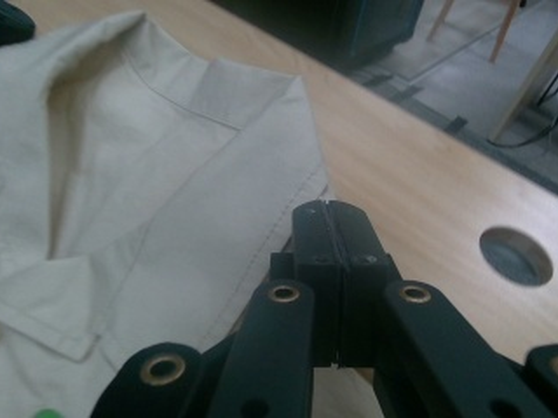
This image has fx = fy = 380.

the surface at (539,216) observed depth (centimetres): 27.6
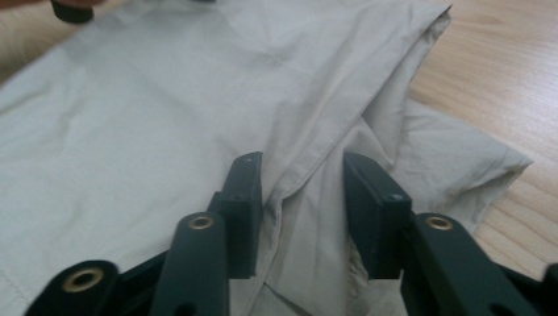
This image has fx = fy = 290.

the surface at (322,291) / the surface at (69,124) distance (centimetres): 17.7
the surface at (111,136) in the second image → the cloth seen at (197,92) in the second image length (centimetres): 5.5
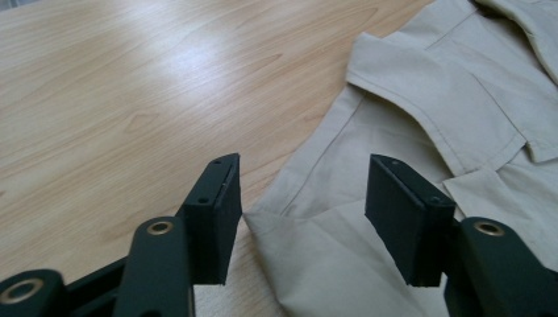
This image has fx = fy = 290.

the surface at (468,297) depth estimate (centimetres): 6.1
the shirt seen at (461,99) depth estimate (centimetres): 13.8
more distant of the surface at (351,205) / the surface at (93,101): surface at (93,101)
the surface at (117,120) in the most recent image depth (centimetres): 16.7
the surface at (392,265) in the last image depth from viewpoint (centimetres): 9.6
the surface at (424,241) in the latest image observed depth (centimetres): 7.0
